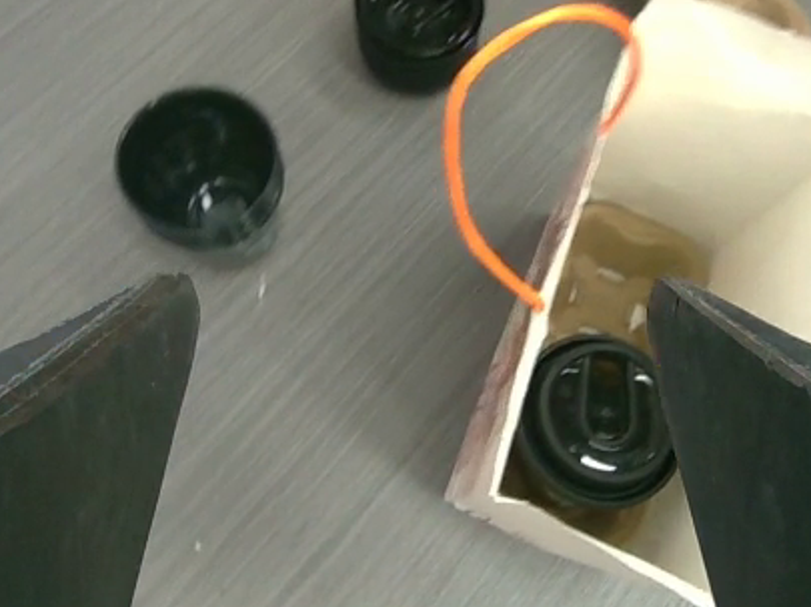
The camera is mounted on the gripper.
**Question:** Which way should the black lid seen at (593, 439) be pushed to move it toward the nearest side edge of the photo, right or left?
**Answer:** Right

**Question:** To slide the black lid away from the centre of the photo, which side of it should you push on, right or left?
**Answer:** Left

